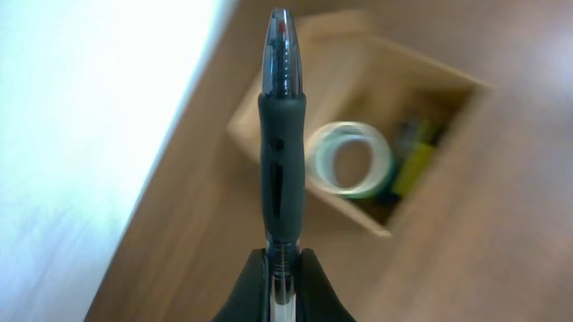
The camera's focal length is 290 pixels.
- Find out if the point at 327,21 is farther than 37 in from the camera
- no
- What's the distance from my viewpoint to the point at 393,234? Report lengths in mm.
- About 402 mm.
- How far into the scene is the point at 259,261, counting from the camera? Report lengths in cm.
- 8.2 cm or so.
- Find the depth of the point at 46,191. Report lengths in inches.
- The camera is 14.7 in from the point at 46,191.
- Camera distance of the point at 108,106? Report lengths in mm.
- Around 401 mm.
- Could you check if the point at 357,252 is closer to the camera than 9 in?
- no
